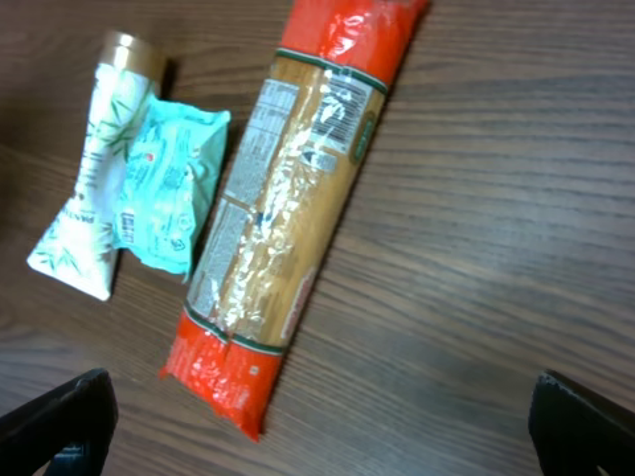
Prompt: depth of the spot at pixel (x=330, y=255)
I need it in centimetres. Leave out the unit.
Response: 29.2

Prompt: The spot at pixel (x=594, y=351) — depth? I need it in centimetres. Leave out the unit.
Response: 22.5

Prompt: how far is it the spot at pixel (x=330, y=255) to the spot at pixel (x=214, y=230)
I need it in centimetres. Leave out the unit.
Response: 7.9

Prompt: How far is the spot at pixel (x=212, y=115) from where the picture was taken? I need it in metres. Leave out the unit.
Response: 0.308

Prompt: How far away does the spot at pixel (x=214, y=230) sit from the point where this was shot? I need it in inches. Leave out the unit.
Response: 11.4

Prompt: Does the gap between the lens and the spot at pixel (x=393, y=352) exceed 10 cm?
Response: yes

